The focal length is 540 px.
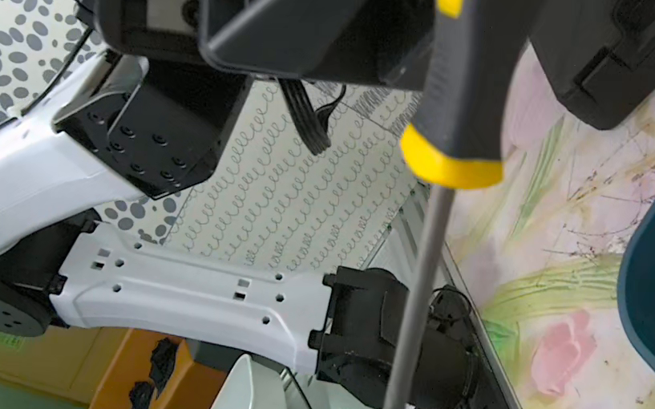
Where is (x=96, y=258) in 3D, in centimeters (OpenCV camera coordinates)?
(-16.3, 3.6, 42.5)

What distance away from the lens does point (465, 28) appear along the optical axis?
7.3 cm

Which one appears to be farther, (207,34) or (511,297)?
(511,297)

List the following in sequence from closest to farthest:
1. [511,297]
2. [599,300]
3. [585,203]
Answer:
[599,300], [585,203], [511,297]

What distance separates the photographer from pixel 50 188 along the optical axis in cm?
31.9

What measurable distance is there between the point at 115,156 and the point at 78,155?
0.028 metres

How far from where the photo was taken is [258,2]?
0.323 feet

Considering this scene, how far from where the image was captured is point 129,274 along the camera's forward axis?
0.424m

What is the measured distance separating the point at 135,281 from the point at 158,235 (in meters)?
0.331

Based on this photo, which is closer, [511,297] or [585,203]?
[585,203]

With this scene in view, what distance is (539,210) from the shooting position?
1.563ft

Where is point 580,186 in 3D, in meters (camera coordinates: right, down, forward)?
(0.222, -0.015, 0.441)

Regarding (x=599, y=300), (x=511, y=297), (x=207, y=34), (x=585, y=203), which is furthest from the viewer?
(x=511, y=297)

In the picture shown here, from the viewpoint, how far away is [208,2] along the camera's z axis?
0.353 feet

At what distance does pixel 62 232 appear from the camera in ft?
1.393

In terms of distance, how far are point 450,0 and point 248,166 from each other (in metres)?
0.644

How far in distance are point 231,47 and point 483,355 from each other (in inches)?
16.38

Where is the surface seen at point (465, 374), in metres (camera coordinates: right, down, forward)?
(0.121, 0.135, 0.452)

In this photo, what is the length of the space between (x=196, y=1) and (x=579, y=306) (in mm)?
364

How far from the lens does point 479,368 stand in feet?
1.495

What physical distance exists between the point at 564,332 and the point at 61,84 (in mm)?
363

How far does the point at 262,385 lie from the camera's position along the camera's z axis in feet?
2.548

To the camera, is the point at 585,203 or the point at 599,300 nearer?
the point at 599,300
